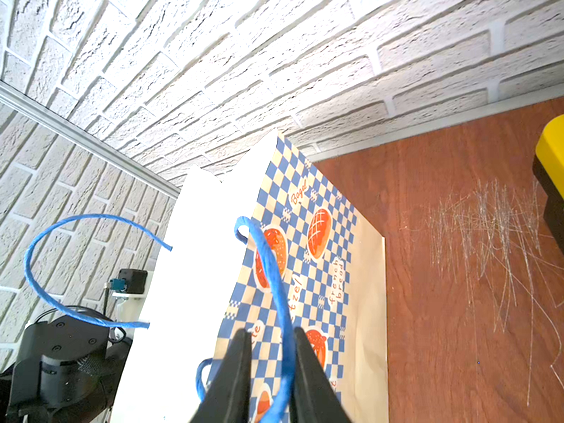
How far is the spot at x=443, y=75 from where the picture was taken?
~14.9 inches.
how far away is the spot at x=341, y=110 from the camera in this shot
~18.4 inches.
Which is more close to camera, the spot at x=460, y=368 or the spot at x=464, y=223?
The spot at x=460, y=368.
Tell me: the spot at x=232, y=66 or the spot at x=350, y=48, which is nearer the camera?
The spot at x=350, y=48.
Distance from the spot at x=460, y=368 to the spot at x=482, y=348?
~1.3 inches.
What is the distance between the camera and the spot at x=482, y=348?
~11.2 inches.
